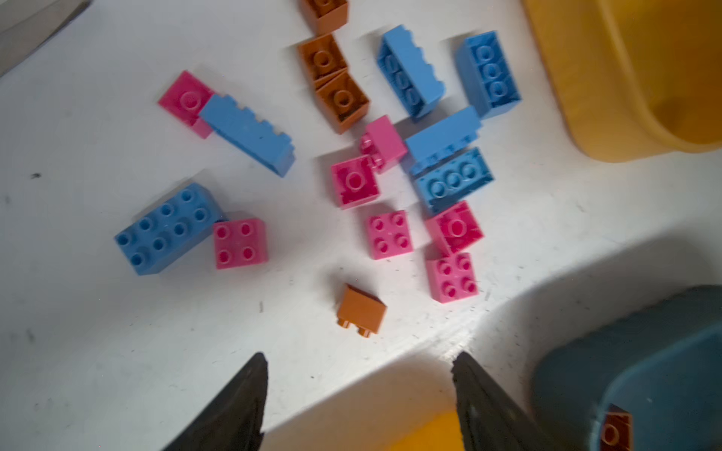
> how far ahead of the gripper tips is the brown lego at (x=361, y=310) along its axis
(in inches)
2.8in
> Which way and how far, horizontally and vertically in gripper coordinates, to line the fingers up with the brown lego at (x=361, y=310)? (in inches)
right 0.1in, down 1.7in
